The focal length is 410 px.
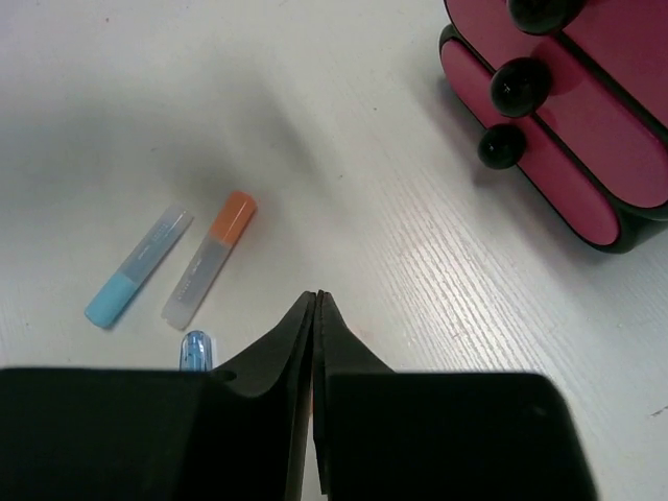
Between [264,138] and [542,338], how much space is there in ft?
0.89

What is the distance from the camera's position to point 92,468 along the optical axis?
1.16 inches

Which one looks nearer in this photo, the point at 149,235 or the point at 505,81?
the point at 505,81

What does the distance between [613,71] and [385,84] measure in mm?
206

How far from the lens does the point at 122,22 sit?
17.81 inches

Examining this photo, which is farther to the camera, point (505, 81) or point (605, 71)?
point (505, 81)

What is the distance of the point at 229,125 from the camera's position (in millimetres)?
375

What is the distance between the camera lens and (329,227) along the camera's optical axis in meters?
0.32

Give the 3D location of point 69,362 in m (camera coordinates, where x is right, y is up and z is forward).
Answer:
(-0.223, -0.089, 0.340)

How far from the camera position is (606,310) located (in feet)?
0.86

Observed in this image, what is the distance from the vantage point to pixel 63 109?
0.43 m

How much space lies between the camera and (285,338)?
9.9 centimetres

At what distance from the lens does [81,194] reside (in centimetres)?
39.1

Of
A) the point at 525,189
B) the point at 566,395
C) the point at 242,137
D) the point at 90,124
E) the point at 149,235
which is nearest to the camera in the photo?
the point at 566,395

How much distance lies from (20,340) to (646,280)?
0.49 m

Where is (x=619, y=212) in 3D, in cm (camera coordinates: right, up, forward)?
(15.7, 2.4, 22.2)

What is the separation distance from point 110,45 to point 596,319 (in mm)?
532
